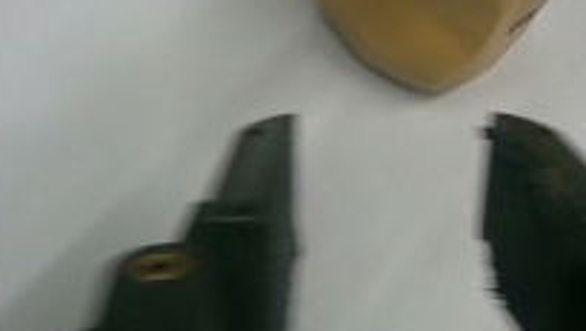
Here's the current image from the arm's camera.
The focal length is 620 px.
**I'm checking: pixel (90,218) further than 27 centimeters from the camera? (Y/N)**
N

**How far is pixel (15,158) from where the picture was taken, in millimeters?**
184

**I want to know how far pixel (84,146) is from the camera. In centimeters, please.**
18.7

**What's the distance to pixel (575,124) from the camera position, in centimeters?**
20.9

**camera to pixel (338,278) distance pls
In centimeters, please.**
18.0

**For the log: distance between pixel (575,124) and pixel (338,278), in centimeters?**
10.2

